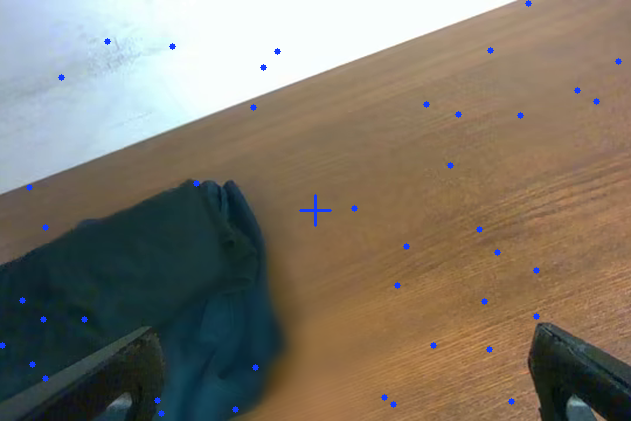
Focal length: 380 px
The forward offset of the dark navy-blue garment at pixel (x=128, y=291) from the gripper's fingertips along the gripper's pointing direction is 17 centimetres.
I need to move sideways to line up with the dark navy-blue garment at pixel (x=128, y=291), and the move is 17 centimetres left.
